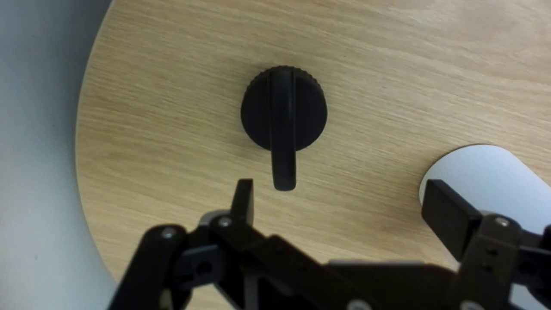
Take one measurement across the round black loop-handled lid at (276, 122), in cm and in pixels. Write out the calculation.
True size ~ 6.3 cm
Opposite edges: (241, 105), (313, 141)
Apparent size = sqrt((313 - 241)**2 + (141 - 105)**2) = 80 px
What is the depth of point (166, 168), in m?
0.304
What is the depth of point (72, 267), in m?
0.365
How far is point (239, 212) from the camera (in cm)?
12.5
